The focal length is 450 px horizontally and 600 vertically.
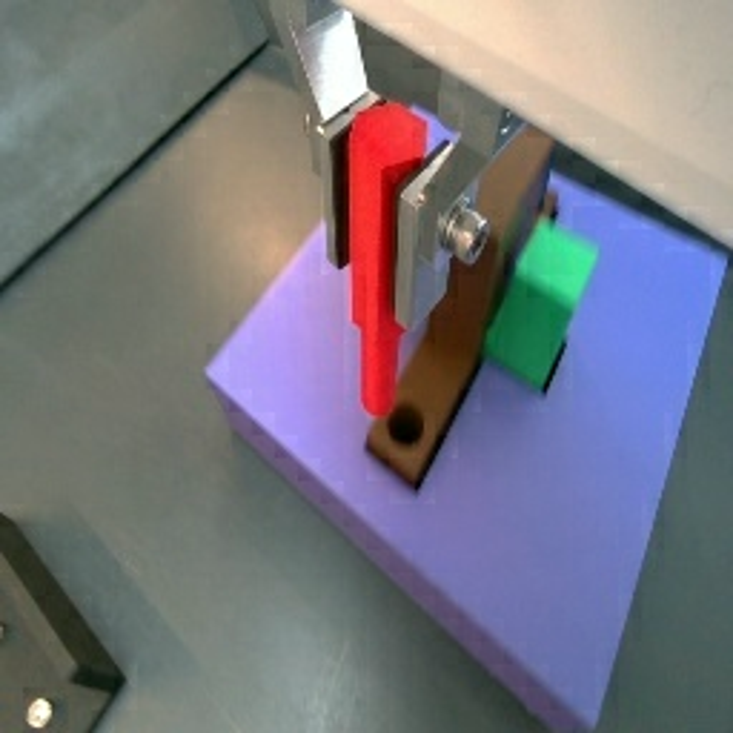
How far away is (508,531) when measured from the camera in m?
0.21

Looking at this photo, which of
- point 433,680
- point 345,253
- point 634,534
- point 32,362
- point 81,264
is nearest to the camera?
point 345,253

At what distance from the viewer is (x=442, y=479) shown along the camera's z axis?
8.89 inches

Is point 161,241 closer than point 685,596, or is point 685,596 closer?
point 685,596

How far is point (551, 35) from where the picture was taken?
0.06 m

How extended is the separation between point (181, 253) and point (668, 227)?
1.292ft

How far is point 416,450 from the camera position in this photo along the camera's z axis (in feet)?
0.73

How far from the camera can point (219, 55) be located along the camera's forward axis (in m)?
0.47

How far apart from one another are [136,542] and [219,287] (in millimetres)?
156

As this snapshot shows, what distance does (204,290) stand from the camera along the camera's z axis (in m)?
0.36

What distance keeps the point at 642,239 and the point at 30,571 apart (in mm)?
393

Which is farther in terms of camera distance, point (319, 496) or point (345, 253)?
point (319, 496)

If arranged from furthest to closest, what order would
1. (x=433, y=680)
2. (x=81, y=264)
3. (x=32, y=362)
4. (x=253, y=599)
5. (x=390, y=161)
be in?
(x=81, y=264) > (x=32, y=362) > (x=253, y=599) > (x=433, y=680) > (x=390, y=161)

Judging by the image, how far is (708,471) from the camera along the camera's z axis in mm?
275

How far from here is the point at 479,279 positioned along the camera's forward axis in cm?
20.5

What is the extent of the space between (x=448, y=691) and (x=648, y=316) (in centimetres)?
19.6

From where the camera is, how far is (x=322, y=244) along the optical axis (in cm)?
29.8

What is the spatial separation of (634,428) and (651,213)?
186 mm

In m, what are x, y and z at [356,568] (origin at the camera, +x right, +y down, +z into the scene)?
(-0.001, 0.089, 0.263)

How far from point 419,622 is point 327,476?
84 millimetres

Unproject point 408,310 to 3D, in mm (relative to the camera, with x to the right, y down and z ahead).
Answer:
(16, -13, 141)

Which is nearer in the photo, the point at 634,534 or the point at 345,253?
the point at 345,253

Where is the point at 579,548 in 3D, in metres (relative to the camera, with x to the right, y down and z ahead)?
(0.104, 0.064, 0.208)
